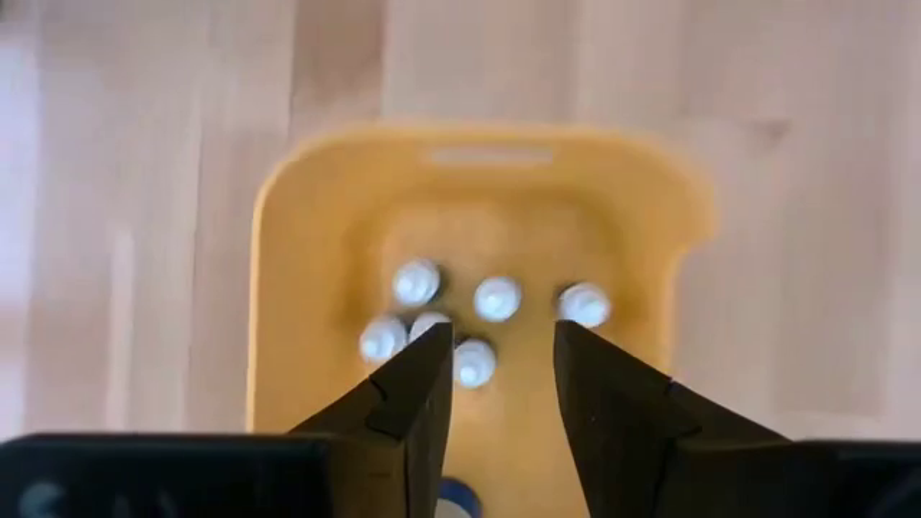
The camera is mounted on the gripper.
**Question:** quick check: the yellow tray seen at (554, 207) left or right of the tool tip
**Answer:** right

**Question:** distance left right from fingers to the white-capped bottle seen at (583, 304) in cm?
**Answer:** right by 3.5 centimetres

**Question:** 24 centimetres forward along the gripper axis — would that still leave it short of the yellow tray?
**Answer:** no

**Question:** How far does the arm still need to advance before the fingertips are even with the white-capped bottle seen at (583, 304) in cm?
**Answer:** approximately 6.6 centimetres

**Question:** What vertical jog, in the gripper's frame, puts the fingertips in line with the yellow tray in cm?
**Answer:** up by 0.7 centimetres

